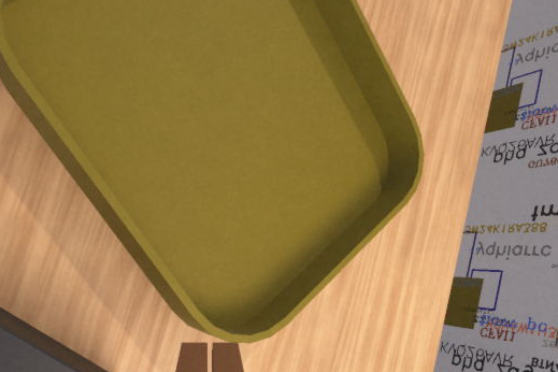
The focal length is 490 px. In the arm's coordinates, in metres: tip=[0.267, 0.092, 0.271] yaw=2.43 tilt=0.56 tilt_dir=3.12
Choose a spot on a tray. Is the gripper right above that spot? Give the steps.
Tray: pixel (217, 133)
Going straight down, the gripper lands at: (67, 294)
Offset right in the picture ≈ 0.092 m
Offset up in the picture ≈ 0.097 m
Picture right, in the arm's axes = (cos(yaw), sin(yaw)) = (cos(2.43), sin(2.43)) = (-0.757, 0.653)
Picture up, in the arm's axes = (-sin(yaw), cos(yaw)) = (-0.653, -0.757)
Move = offset right * picture right + offset up * picture up = 0.092 * (-0.757, 0.653) + 0.097 * (-0.653, -0.757) = (-0.133, -0.013) m
New position = tip + move = (0.267, 0.092) + (-0.133, -0.013) = (0.134, 0.079) m
Distance to move = sqrt((-0.133)^2 + (-0.013)^2) = 0.134 m
Lined up (within 0.02 m)? 0.134 >= 0.02, so no
